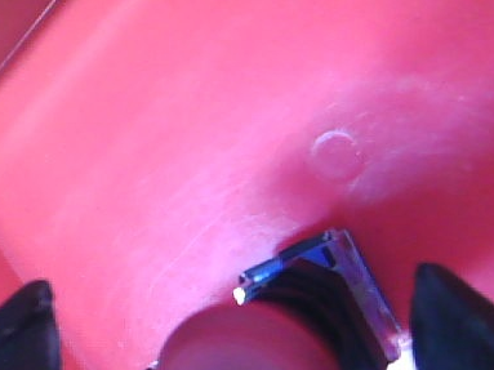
forward gap from fingertips along the gripper's axis to the red tray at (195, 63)	9.8 centimeters
lateral correction for the red tray	1.4 centimeters left
